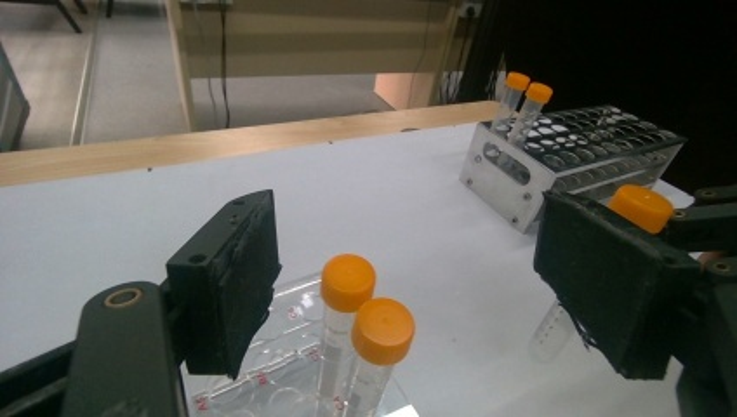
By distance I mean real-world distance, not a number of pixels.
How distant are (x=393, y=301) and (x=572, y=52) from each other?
1391 mm

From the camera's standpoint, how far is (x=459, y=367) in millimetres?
252

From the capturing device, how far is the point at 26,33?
2.492 metres

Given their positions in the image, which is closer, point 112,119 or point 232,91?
point 112,119

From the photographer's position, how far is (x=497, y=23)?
56.02 inches

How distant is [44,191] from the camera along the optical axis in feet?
1.077

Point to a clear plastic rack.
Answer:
(278, 369)

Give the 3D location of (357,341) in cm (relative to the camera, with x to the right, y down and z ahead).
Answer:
(-0.4, 4.5, 12.8)

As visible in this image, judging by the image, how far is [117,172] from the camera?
396mm

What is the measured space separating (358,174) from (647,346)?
1.182ft

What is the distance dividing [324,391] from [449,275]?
180mm

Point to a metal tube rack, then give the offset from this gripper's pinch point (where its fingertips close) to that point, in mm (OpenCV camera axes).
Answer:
(564,160), offset (173, -47, 239)

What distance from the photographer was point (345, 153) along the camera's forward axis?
451mm

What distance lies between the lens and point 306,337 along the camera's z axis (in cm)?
17.7

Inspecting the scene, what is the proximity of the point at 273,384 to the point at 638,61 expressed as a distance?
1283mm

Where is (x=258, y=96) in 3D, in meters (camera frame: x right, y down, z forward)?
(-0.647, -0.660, 2.216)

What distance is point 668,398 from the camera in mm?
253

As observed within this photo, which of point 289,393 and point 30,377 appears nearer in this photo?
point 30,377

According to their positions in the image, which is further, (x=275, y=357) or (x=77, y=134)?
(x=77, y=134)
